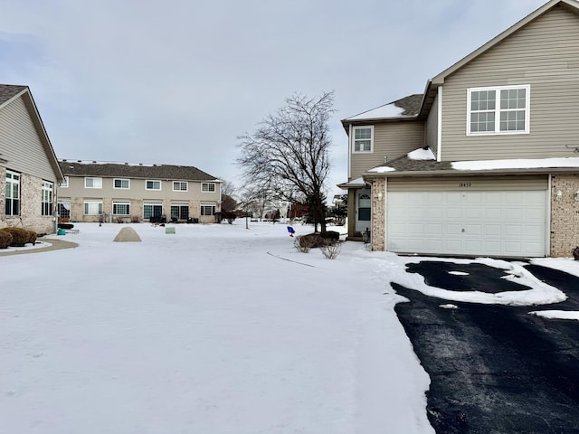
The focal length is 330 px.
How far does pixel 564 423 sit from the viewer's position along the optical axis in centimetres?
276

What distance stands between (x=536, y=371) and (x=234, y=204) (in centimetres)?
6725

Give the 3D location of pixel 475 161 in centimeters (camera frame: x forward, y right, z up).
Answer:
(1295, 729, 218)

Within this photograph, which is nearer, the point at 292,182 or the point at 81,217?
the point at 292,182

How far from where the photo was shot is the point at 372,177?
13.7m

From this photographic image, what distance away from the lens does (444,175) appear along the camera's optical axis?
12820 mm

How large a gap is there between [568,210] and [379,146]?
890cm

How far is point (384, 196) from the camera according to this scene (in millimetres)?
13398

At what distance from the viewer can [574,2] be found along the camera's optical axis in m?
11.8

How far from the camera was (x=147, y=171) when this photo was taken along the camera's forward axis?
43.2 m

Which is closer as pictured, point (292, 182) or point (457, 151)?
point (457, 151)

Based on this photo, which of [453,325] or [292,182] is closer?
[453,325]

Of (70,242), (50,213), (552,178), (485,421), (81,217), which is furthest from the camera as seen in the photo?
(81,217)

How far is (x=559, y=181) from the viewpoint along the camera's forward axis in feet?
38.9

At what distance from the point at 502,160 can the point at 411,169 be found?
3447 mm

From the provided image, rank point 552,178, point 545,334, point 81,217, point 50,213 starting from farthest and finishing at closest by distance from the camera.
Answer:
point 81,217 → point 50,213 → point 552,178 → point 545,334

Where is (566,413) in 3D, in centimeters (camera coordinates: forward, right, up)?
(291, 244, -173)

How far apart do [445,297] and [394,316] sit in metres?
2.04

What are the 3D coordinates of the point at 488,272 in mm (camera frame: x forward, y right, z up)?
(9688, 5853, -1632)

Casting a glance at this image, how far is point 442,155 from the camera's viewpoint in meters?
13.4

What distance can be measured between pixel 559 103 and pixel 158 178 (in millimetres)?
40255

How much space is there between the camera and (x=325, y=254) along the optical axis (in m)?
12.0

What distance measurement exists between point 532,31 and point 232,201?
6053 centimetres
